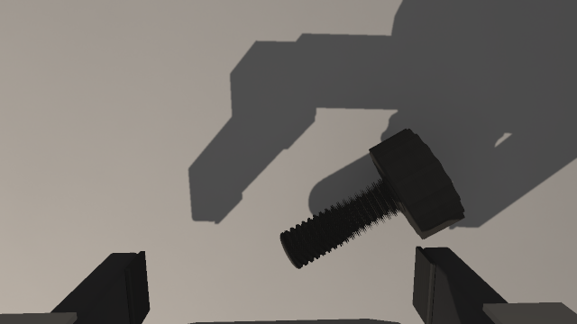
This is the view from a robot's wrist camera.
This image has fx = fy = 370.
- measured distance point column 5, row 274 to the bolt located at column 412, row 185 (centimetres): 18.1
- camera-nearest of point column 334, row 291 and the bolt located at column 412, row 185: bolt located at column 412, row 185
- point column 178, row 0 camera range (centimetres): 14.4
- point column 451, row 42 / point column 178, row 0 distance (centimetres): 10.8
- point column 465, row 0 camera range (centimetres): 14.3
- point column 526, row 268 depth (centimetres): 16.5
